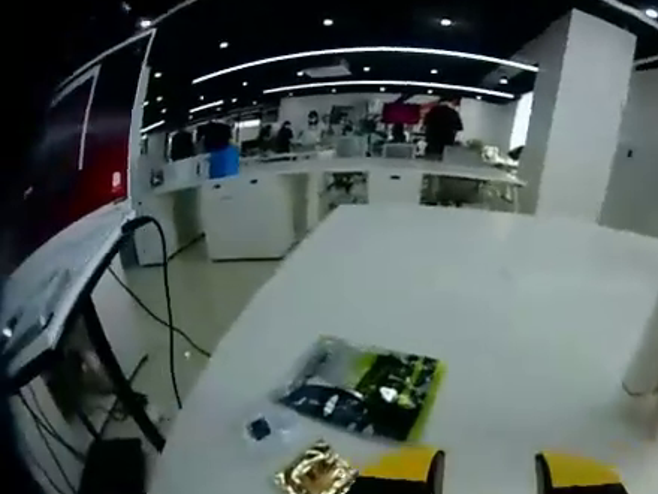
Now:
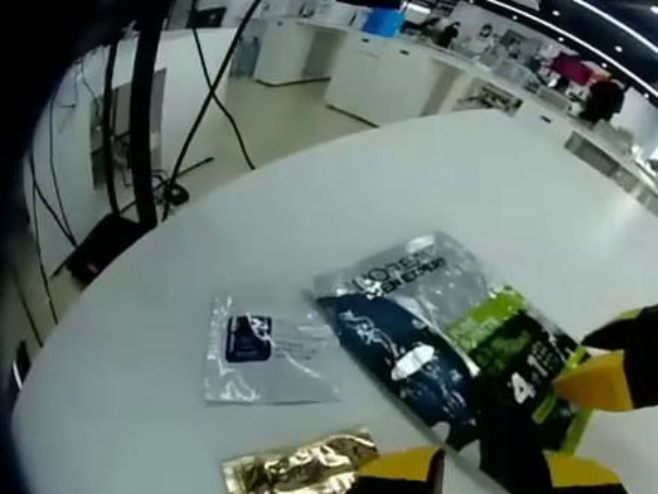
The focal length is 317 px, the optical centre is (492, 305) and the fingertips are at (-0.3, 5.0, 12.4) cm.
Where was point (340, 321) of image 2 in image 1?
[294, 404]
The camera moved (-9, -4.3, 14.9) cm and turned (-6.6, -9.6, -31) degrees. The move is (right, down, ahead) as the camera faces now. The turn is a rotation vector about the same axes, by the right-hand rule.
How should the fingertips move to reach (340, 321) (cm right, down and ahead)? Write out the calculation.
Match in image 1: (294, 404)
Lens distortion: too large to triangulate
Estimated depth ≈ 14.1 cm
Right of the camera ≈ -7.4 cm
Down from the camera ≈ 0.7 cm
From the fingertips = (right, down, depth) − fingertips = (-7.4, 0.7, 14.1) − (-0.3, 5.0, 12.4) = (-7.1, -4.3, 1.7) cm
Between the fingers? no
